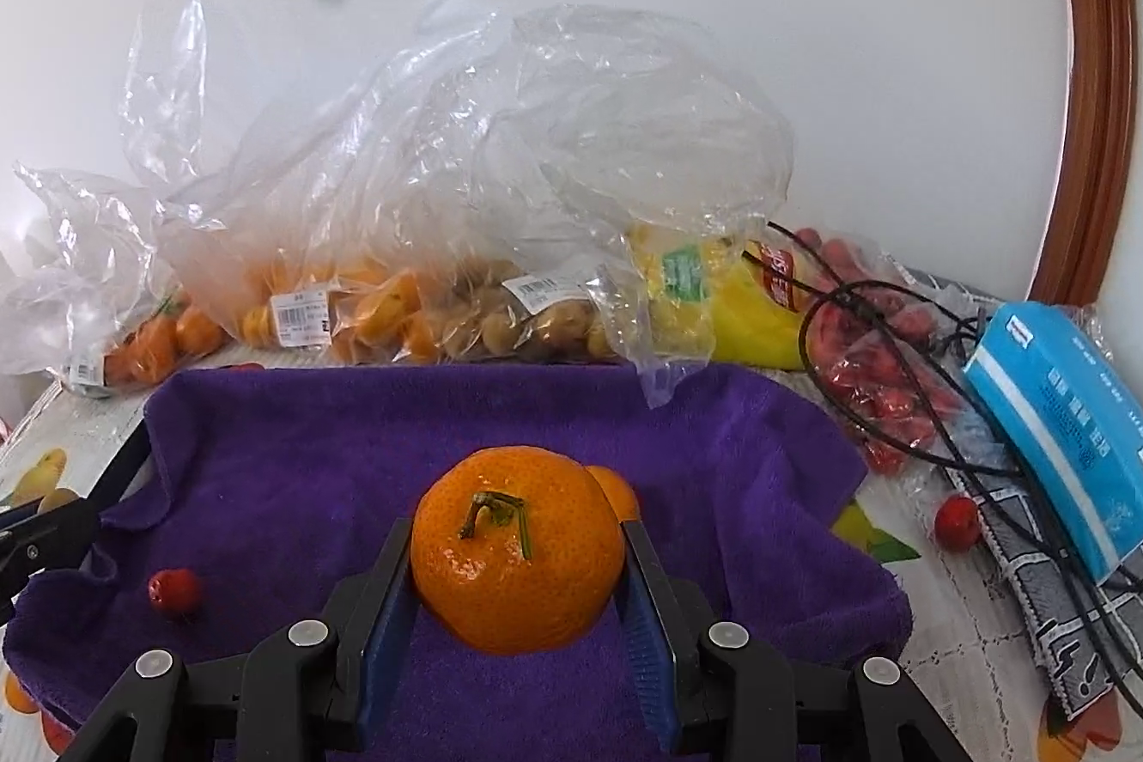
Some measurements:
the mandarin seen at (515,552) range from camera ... 0.09 m
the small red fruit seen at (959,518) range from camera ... 0.18 m
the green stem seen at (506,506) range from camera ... 0.10 m
